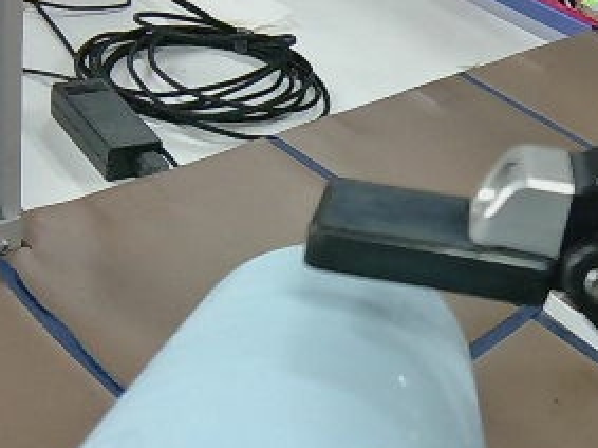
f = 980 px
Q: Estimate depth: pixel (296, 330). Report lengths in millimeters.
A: 157 mm
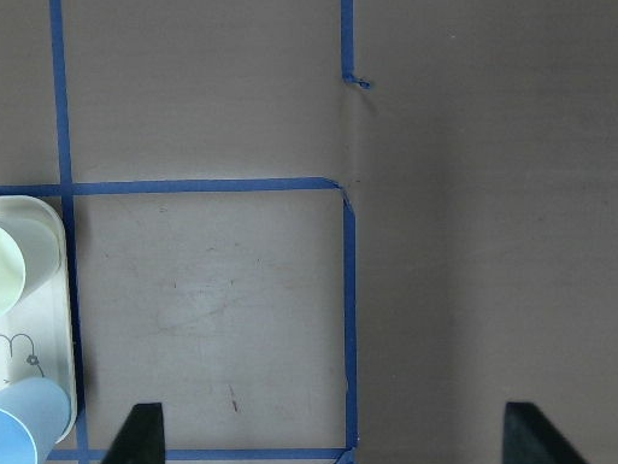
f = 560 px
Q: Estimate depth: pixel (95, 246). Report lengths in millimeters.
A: 479 mm
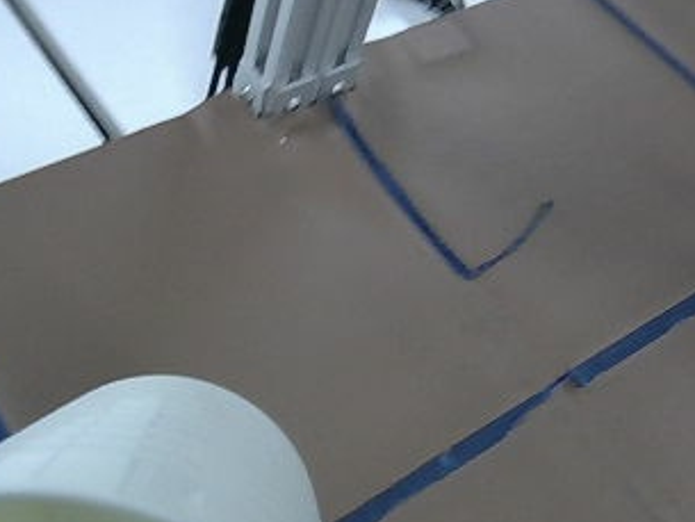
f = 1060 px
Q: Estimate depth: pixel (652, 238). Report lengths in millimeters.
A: 607 mm
